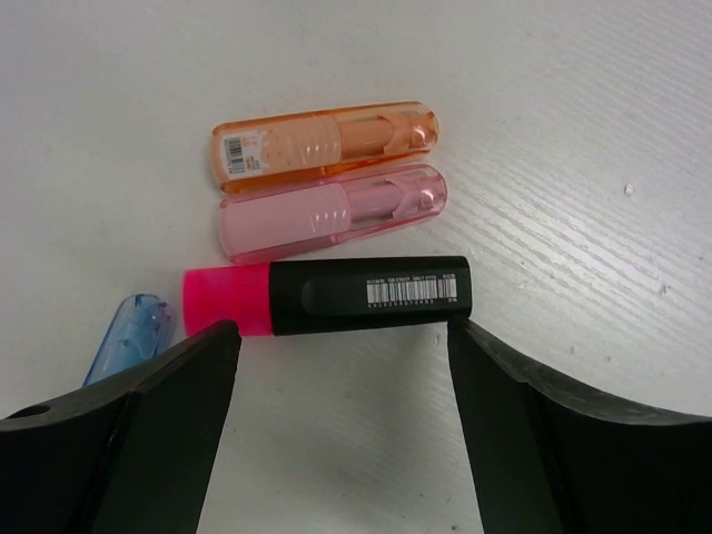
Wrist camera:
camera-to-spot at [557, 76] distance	17 centimeters
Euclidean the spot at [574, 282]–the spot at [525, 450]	11 centimeters
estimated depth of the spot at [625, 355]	17 centimeters
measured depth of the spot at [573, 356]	17 centimeters
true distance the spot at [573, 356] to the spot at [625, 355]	2 centimeters
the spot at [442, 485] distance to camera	17 centimeters
